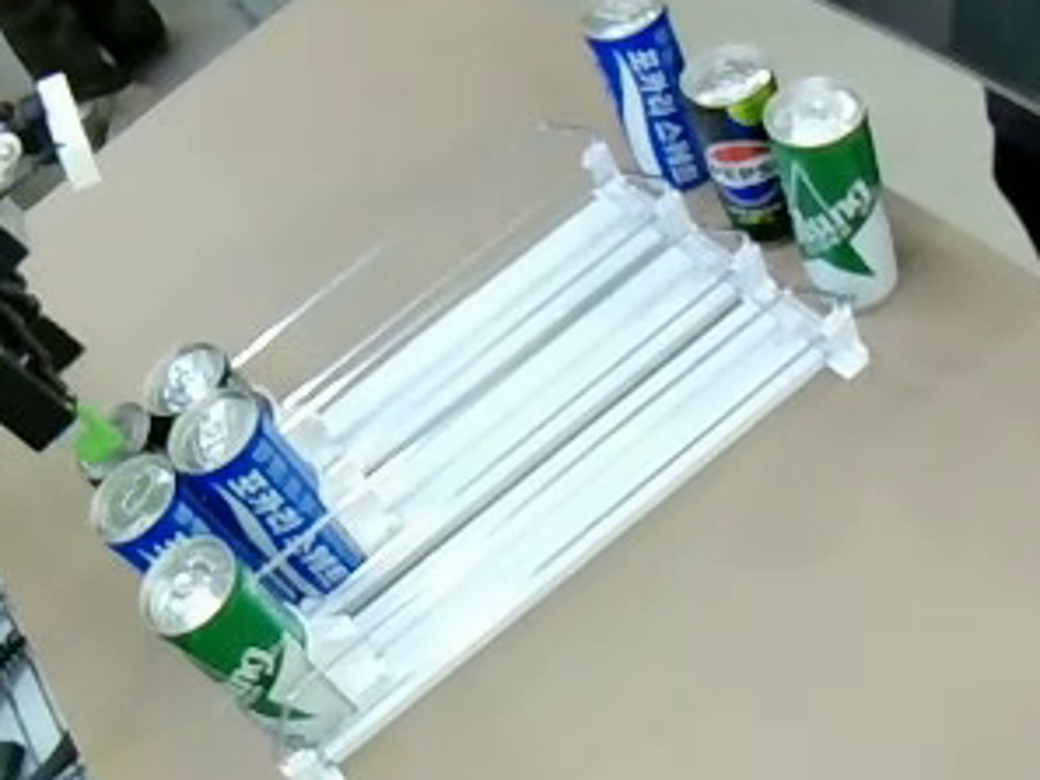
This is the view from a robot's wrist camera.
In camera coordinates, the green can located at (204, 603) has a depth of 56.2 cm.
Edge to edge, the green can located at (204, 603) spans 4.6 cm.
